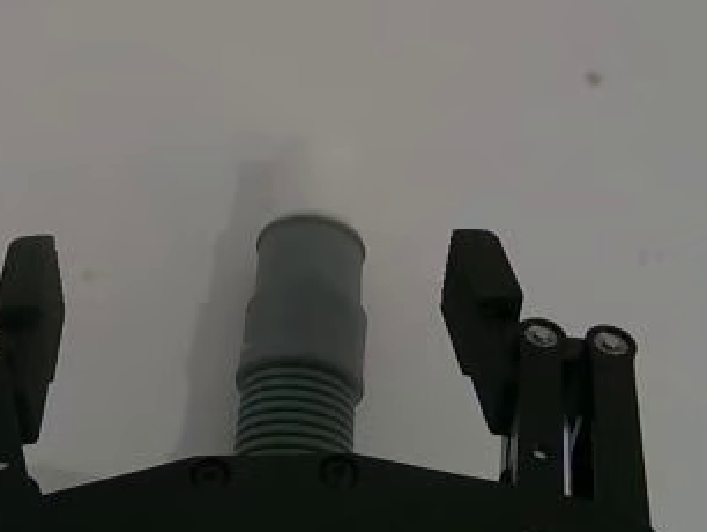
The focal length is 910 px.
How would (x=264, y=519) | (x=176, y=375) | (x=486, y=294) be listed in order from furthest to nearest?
(x=176, y=375)
(x=486, y=294)
(x=264, y=519)

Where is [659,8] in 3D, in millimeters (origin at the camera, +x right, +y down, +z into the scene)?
(109, -93, 334)

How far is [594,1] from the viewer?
32.9cm

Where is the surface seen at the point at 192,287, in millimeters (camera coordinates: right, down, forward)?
(-43, 6, 239)

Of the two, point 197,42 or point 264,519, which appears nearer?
point 264,519

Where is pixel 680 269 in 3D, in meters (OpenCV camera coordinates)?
(0.090, 0.000, 0.270)

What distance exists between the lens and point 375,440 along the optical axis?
0.23 m

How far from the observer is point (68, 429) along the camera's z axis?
0.21 meters

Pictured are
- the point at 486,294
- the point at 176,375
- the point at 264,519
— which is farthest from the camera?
the point at 176,375

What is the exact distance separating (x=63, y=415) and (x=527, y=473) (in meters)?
0.13

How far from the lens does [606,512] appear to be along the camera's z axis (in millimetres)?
118

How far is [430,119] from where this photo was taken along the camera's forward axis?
0.922 ft

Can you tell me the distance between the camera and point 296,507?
0.11 metres

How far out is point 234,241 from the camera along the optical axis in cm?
24.8

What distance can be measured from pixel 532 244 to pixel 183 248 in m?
0.10

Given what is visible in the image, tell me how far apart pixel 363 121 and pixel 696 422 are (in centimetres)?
11.9

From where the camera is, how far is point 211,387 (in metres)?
0.23

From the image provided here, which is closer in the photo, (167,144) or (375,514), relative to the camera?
(375,514)

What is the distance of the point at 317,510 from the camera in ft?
0.37

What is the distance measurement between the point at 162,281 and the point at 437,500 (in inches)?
5.48

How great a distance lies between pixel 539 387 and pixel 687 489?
0.10 metres
